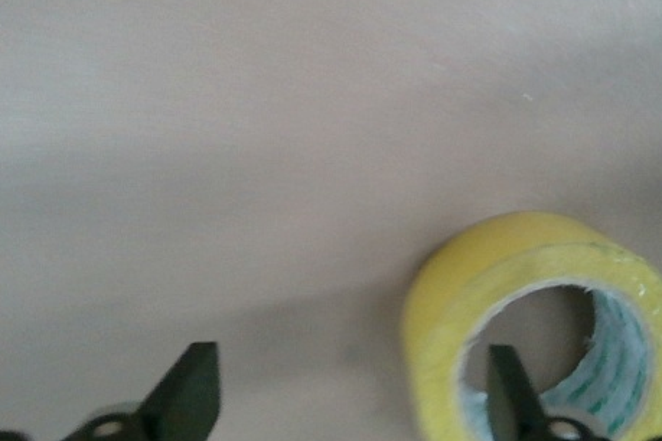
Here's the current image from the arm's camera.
The gap between the jaw tips and the tape is about 5.0 inches.
